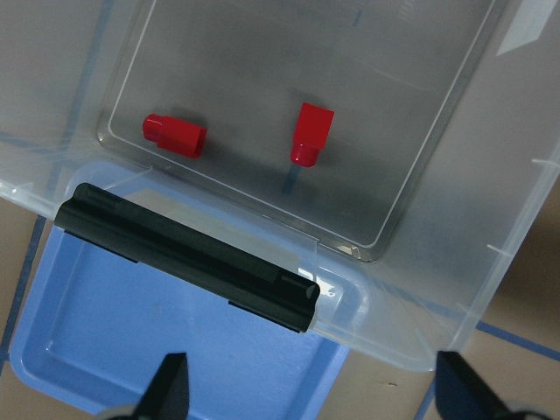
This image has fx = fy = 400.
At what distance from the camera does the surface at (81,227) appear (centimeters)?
27

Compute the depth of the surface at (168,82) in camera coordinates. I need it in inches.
16

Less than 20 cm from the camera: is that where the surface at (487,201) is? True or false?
false

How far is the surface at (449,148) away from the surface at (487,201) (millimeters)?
109

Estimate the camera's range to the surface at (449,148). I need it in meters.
0.40

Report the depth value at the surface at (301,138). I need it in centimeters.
38

